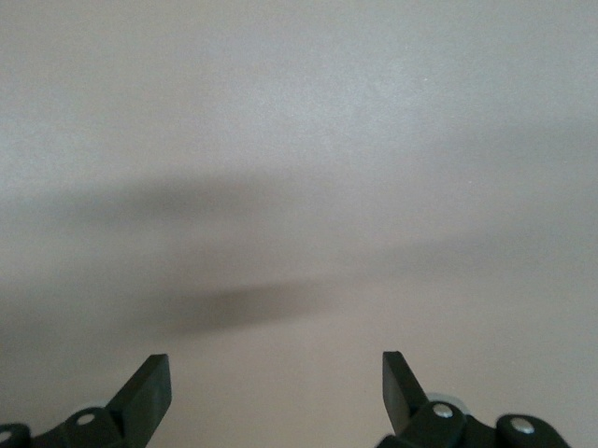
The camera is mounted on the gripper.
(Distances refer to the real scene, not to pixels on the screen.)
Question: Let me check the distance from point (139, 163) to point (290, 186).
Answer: 0.110 m

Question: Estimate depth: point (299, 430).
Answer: 0.321 m

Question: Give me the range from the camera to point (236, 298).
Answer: 0.288 m

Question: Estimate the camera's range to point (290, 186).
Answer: 0.273 m

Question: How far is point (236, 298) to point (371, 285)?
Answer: 0.109 m

